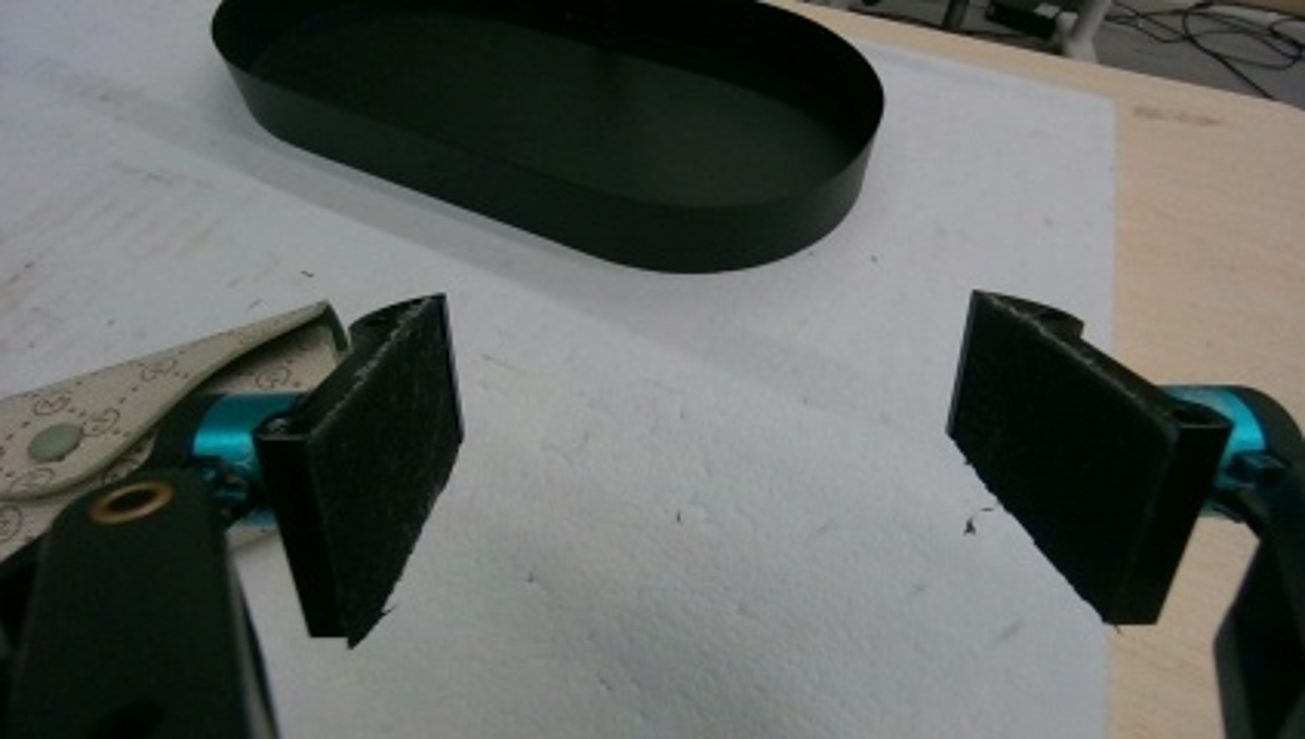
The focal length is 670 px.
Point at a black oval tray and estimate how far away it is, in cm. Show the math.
Position in the image: (644, 127)
Edges: (281, 135), (872, 135)
Span in pixels = 872 − 281 = 591 px
Actual span ≈ 24.2 cm
Depth = focal length × actual span ÷ span in pixels = 670 × 24.2 ÷ 591 = 27.4 cm
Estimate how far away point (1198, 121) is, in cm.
33.7
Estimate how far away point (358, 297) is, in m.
0.227
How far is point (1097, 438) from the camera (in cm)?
8.0
